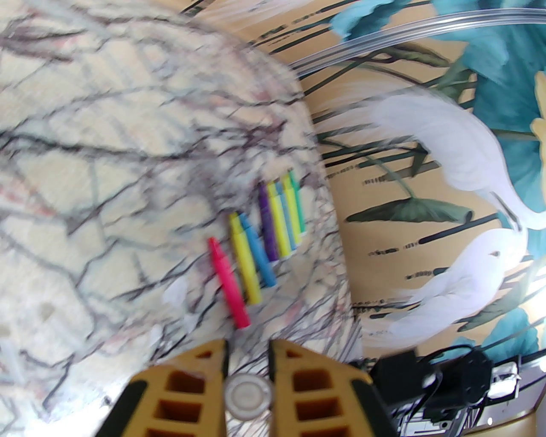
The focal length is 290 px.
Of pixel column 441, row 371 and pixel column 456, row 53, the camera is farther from pixel column 456, row 53.
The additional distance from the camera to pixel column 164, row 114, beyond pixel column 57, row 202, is 111 millimetres.
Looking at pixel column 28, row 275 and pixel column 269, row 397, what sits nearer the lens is pixel column 269, row 397.
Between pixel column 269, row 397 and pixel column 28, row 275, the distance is 191 millimetres.
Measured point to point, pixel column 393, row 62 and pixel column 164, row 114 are 613 millimetres apart.
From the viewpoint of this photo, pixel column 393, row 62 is 583 millimetres away.
